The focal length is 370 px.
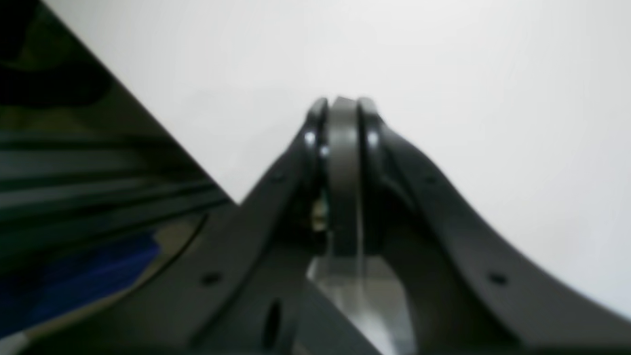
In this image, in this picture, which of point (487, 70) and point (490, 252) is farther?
point (487, 70)

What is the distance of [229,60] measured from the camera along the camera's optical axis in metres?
0.125

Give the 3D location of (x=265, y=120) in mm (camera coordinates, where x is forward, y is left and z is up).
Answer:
(126, 16, 19)

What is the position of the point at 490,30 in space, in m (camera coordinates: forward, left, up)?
(0.106, -0.053, 0.045)

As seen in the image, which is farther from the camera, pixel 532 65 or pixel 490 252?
pixel 532 65

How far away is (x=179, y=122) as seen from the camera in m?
0.132

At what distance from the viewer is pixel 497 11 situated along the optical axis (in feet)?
0.344

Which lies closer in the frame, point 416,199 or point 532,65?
point 416,199

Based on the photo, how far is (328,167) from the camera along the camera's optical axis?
9.4cm

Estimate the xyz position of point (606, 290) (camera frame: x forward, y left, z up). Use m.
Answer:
(0.111, -0.092, -0.036)

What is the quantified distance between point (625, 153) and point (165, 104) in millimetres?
148

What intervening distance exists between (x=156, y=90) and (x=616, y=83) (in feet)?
0.480

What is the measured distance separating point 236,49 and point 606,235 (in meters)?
0.132

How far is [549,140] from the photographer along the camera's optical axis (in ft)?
0.352

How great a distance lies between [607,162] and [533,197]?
24mm

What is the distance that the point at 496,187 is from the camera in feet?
0.371

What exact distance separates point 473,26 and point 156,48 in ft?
0.340

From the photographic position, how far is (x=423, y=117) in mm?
115

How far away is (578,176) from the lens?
0.107m

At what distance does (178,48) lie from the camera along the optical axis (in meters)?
0.127

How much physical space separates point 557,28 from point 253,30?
0.095 meters
